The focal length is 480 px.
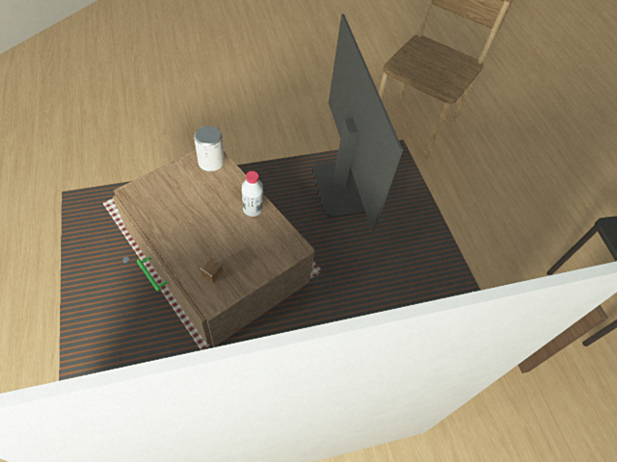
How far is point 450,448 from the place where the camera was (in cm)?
202.0

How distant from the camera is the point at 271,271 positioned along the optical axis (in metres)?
1.19

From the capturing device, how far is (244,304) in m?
1.18

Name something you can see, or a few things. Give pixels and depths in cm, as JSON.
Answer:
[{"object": "block", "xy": [211, 270], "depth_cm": 113.6}, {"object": "can", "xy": [209, 148], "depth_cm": 127.4}, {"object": "monitor", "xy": [359, 140], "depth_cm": 133.7}, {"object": "bottle", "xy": [253, 194], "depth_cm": 120.2}]

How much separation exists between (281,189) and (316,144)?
142.3 centimetres

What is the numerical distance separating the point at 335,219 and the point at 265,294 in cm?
39.7

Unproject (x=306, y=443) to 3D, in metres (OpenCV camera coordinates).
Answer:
(-0.009, 0.670, 1.520)

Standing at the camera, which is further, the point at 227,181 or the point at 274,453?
the point at 274,453

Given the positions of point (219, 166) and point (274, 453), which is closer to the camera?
point (219, 166)

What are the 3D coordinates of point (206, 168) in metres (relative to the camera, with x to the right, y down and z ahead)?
(-0.286, -0.175, 1.341)

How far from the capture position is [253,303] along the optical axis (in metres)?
1.21

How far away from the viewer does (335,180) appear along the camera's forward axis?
1547 millimetres

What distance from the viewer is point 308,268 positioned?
4.232 ft

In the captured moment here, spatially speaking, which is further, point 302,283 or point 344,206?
point 344,206

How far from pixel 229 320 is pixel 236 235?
0.719ft

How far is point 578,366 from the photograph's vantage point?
2.27 m

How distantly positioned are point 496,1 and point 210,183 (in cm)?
195.4

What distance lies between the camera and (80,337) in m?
1.23
